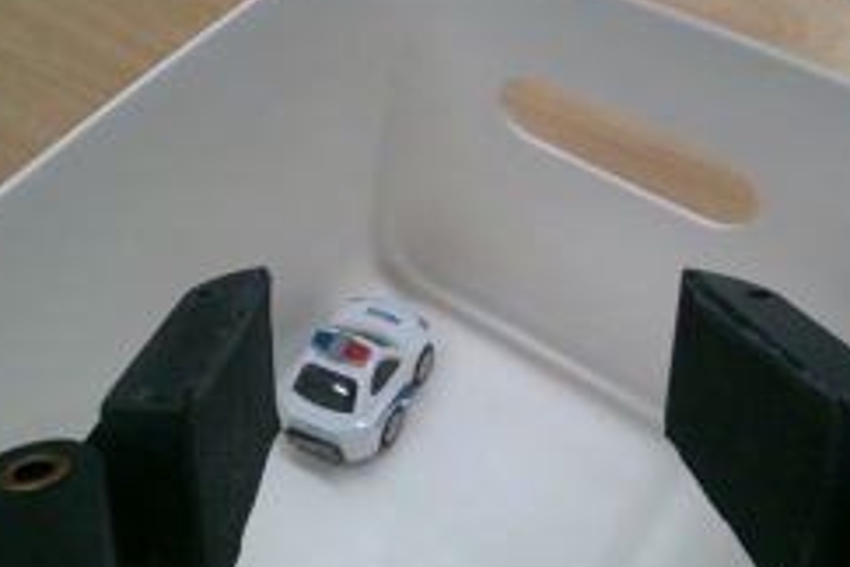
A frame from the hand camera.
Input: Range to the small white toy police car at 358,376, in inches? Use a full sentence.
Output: The range from the camera to the small white toy police car at 358,376 is 10.2 in.
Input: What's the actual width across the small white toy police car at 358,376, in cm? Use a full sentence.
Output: From the image, the width of the small white toy police car at 358,376 is estimated at 4.2 cm.
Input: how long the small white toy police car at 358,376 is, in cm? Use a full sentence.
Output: The object referred to as the small white toy police car at 358,376 is roughly 6.3 cm long.
